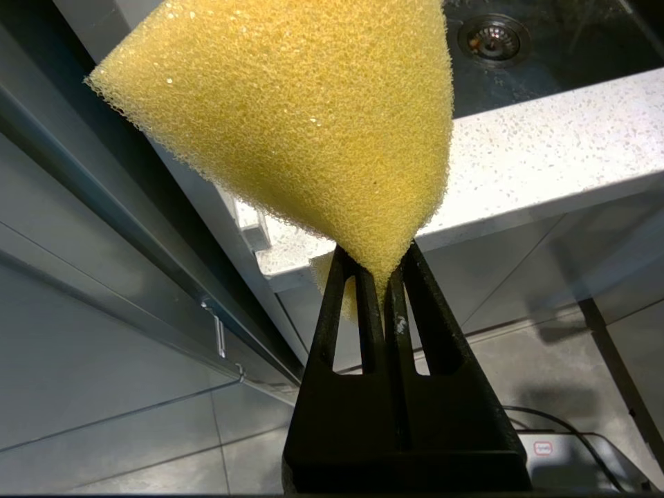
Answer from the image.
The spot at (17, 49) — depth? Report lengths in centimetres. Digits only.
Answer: 16.0
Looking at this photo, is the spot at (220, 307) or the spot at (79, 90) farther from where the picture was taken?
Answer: spot at (220, 307)
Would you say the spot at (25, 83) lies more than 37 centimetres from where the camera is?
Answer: no
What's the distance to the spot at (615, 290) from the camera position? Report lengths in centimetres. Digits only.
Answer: 96.2
